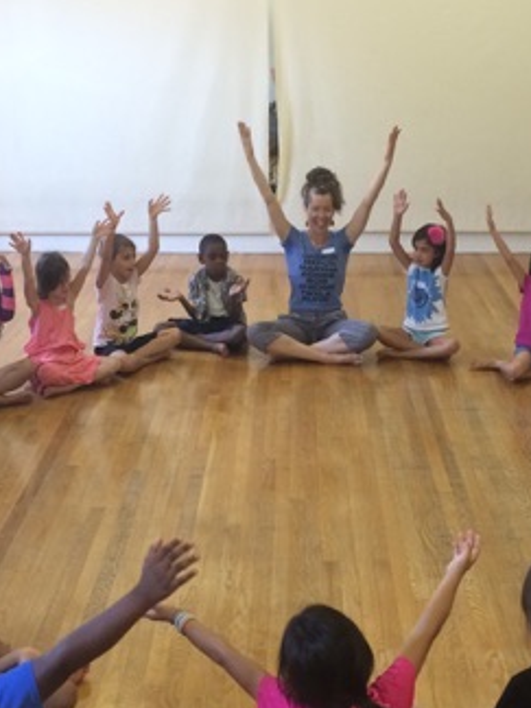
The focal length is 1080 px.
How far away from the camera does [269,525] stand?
337 centimetres

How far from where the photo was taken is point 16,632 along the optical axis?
9.14ft

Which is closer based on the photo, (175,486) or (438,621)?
(438,621)

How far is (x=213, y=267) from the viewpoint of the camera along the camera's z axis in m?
5.07

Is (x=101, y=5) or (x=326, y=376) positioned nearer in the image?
(x=326, y=376)

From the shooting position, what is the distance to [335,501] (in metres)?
3.53

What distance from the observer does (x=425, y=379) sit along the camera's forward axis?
15.6 feet

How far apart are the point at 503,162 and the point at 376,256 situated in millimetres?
1015

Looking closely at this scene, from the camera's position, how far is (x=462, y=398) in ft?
14.7

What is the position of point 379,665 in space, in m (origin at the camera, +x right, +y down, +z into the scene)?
(0.28, 0.75, 2.63)

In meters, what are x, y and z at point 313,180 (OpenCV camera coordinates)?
(0.22, -0.80, 4.93)

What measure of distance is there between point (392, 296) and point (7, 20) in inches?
119

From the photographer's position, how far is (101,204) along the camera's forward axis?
7.10 m

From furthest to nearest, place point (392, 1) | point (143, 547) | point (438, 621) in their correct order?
point (392, 1), point (143, 547), point (438, 621)

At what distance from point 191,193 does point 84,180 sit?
0.70 meters

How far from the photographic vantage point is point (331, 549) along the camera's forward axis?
321 cm

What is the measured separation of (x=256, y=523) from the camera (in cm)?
339

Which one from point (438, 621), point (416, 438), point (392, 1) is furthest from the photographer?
point (392, 1)

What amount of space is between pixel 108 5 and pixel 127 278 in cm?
264

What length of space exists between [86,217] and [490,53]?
2809 mm

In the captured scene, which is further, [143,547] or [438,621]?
[143,547]

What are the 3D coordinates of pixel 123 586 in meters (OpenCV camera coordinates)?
(-0.39, 0.64, 3.02)

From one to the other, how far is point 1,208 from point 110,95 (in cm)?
104
